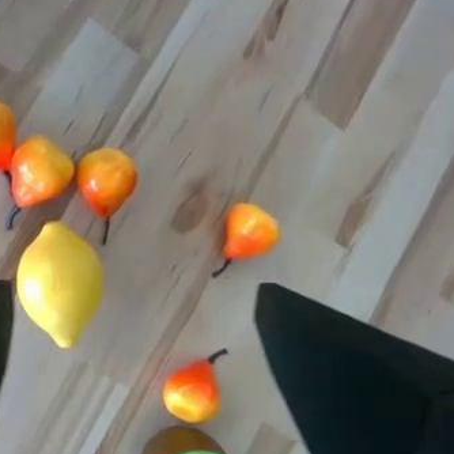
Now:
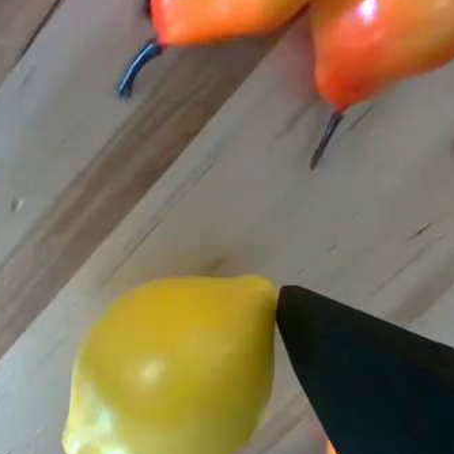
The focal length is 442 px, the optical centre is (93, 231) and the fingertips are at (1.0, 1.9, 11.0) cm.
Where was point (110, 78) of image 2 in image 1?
[2, 224]
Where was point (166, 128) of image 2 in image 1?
[31, 240]
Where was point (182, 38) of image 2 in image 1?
[25, 205]
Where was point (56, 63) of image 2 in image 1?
out of view
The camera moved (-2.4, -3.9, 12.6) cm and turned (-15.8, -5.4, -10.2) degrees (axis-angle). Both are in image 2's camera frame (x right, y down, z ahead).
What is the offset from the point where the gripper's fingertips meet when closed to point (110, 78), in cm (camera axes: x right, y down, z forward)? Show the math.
In image 1: (2, 224)
Lens distortion: small
Corrected for the turn = (2, 224) rotated by (15.8, 5.4, 10.2) degrees = (55, 87)
Shift in x = 55 - 110 = -55 px
Pixels from centre = 55 - 93 = -38 px
Depth = (focal length * move right - pixels from centre * move ahead) / shift = (442 * (-2.4) - (-38) * 12.6) / (-55) = (-1060.8 - (-478.8)) / (-55) = -582 / (-55) = 10.6 cm
Right of the camera = (x - centre x) * depth / focal length = (110 - 93) * 10.6 / 442 = 0.4 cm
Down from the camera = (y - centre y) * depth / focal length = (78 - 231) * 10.6 / 442 = -3.7 cm
From the fingertips = (right, down, depth) - fingertips = (0.4, -3.7, 10.6) - (1.0, 1.9, 11.0) = (-0.6, -5.6, -0.4) cm
If I closed now, would that point be between the fingertips? no
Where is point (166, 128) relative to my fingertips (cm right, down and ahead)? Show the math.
In image 1: (31, 240)
Lens distortion: small
Corrected for the turn = (31, 240) rotated by (15.8, 5.4, 10.2) degrees = (82, 109)
Shift in x = 82 - 166 = -84 px
Pixels from centre = 82 - 93 = -11 px
Depth = (focal length * move right - pixels from centre * move ahead) / shift = (442 * (-2.4) - (-11) * 12.6) / (-84) = (-1060.8 - (-138.6)) / (-84) = -922.2 / (-84) = 11.0 cm
Right of the camera = (x - centre x) * depth / focal length = (166 - 93) * 11.0 / 442 = 1.8 cm
Down from the camera = (y - centre y) * depth / focal length = (128 - 231) * 11.0 / 442 = -2.6 cm
From the fingertips = (right, down, depth) - fingertips = (1.8, -2.6, 11.0) - (1.0, 1.9, 11.0) = (0.8, -4.5, 0.0) cm
If I closed now, would that point be between the fingertips? no
